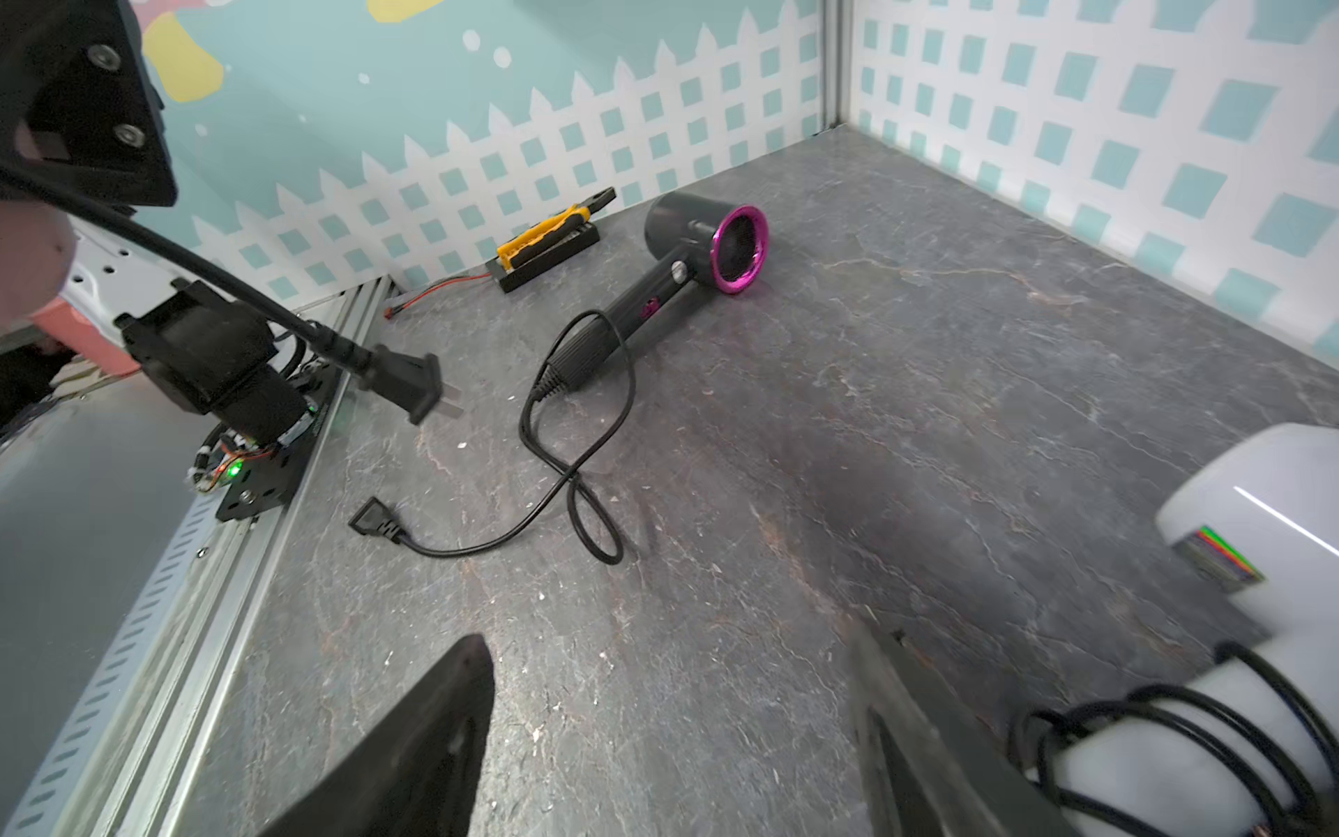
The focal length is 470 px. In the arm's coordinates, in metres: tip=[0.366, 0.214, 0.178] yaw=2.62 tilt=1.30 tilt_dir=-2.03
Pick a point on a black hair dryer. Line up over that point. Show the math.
Black hair dryer: at (704, 236)
Spot straight below the gripper: (741, 822)
Error right in the picture ≈ 0.020 m (measured in the arm's xy plane; from this camera angle, the point appears left of the landing spot)
Error up in the picture ≈ 0.375 m
Picture right, in the arm's axes = (cos(yaw), sin(yaw)) = (cos(2.62), sin(2.62)) = (-0.867, 0.498)
Picture up, in the arm's axes = (-sin(yaw), cos(yaw)) = (-0.498, -0.867)
Move = error right × picture right + error up × picture up = 0.020 × (-0.867, 0.498) + 0.375 × (-0.498, -0.867) = (-0.204, -0.315) m
Goal = tip + move = (0.366, 0.214) + (-0.204, -0.315) = (0.162, -0.101) m
Length of the move = √((-0.204)² + (-0.315)²) = 0.375 m
Lined up to begin with (within 0.02 m)? 0.375 ≥ 0.02, so no
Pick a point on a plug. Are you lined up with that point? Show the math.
Plug: at (374, 521)
Spot straight below the gripper: (741, 822)
Error right in the picture ≈ -0.262 m
Error up in the picture ≈ 0.175 m
Picture right, in the arm's axes = (cos(yaw), sin(yaw)) = (cos(2.62), sin(2.62)) = (-0.867, 0.498)
Picture up, in the arm's axes = (-sin(yaw), cos(yaw)) = (-0.498, -0.867)
Move = error right × picture right + error up × picture up = -0.262 × (-0.867, 0.498) + 0.175 × (-0.498, -0.867) = (0.140, -0.282) m
Goal = tip + move = (0.366, 0.214) + (0.140, -0.282) = (0.506, -0.068) m
Length of the move = √(0.140² + (-0.282)²) = 0.315 m
Lined up (within 0.02 m)? 0.315 ≥ 0.02, so no
